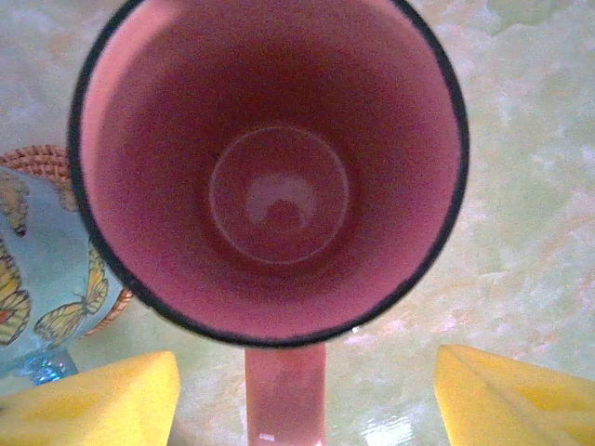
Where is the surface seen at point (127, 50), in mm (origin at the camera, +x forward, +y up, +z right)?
(78, 38, -38)

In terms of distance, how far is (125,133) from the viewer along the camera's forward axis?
0.09 m

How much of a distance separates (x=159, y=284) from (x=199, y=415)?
0.15 meters

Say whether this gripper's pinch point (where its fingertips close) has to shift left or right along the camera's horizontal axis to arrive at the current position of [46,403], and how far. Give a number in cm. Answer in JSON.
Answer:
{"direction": "left", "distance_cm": 5.0}

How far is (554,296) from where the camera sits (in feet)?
0.69

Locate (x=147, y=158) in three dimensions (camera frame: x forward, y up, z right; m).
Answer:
(0.104, 0.019, -0.044)

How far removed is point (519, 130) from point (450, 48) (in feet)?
0.20

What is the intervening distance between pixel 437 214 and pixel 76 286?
0.443 feet

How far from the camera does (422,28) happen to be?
78mm

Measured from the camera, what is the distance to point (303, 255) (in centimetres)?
19.4

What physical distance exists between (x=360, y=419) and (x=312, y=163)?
14.6 centimetres

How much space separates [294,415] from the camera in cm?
8.3

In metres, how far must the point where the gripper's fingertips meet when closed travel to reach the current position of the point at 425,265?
0.04

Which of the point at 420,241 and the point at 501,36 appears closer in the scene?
the point at 420,241

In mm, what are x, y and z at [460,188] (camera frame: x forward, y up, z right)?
(79, 8, 35)

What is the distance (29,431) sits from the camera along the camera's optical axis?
5.8 centimetres

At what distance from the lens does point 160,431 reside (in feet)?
0.27

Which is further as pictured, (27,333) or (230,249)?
(230,249)

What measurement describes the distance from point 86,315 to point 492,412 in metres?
0.16

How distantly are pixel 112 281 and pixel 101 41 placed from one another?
0.419ft

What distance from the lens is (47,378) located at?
0.526ft

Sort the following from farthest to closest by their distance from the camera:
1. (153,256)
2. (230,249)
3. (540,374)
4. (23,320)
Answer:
1. (230,249)
2. (23,320)
3. (153,256)
4. (540,374)

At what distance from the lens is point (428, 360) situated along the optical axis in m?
0.20

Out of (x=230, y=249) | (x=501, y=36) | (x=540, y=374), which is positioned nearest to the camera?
(x=540, y=374)

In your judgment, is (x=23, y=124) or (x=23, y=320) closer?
(x=23, y=320)

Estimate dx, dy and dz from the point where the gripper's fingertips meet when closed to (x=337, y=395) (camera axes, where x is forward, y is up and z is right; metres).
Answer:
(0.110, -0.060, 0.019)

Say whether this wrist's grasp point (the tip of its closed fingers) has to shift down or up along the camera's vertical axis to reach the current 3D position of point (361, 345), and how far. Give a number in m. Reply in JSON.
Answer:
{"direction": "down", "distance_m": 0.032}
